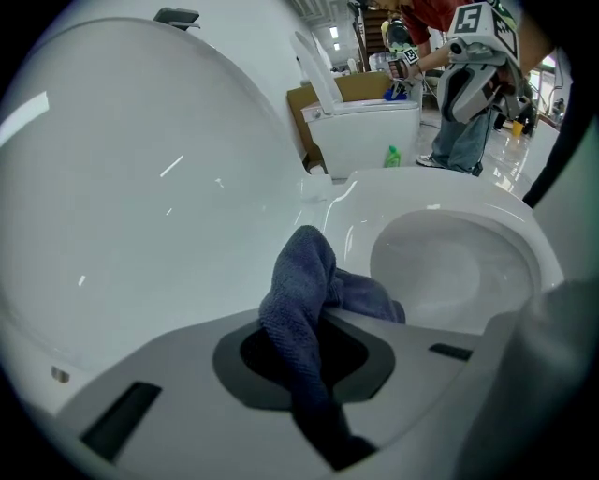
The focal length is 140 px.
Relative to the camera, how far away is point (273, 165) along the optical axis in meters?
0.183

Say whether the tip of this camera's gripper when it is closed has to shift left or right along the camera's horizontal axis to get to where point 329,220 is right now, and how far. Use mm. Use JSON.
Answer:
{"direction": "right", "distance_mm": 34}

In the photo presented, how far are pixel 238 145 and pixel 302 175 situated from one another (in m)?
0.125

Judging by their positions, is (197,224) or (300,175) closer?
(197,224)

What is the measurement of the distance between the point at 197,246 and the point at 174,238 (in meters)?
0.018

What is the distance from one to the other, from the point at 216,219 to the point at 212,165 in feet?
0.174

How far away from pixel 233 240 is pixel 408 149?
984mm

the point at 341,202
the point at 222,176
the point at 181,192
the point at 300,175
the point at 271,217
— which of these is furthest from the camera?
the point at 300,175

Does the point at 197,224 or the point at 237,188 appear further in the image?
the point at 237,188

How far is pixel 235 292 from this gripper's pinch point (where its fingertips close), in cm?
6.9

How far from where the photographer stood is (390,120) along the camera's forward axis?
528 mm

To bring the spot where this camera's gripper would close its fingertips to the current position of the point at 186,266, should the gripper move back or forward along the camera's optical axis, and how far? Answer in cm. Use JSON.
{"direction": "back", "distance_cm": 1.9}

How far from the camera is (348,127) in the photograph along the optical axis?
2.100ft

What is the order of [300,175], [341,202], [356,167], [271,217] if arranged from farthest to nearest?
[356,167], [300,175], [341,202], [271,217]

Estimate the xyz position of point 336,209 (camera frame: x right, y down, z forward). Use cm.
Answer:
(5.3, -4.1, 19.8)

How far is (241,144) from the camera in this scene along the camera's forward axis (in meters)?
0.139

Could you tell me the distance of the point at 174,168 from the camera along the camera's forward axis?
83 mm

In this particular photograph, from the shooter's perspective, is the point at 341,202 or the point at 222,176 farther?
the point at 341,202

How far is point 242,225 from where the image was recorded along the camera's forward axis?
0.137 meters

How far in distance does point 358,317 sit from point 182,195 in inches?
5.97

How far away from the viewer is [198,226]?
0.101 metres

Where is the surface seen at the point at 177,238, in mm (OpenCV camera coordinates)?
(-91, 1, 86)

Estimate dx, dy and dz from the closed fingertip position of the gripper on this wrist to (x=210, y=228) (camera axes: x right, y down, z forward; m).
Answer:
(-0.084, -0.062, -0.002)

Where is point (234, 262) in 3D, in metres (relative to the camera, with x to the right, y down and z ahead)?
(-0.061, 0.023, 0.124)

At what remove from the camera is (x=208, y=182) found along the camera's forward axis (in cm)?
10.9

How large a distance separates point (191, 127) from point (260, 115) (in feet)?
0.370

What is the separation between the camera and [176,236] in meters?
0.085
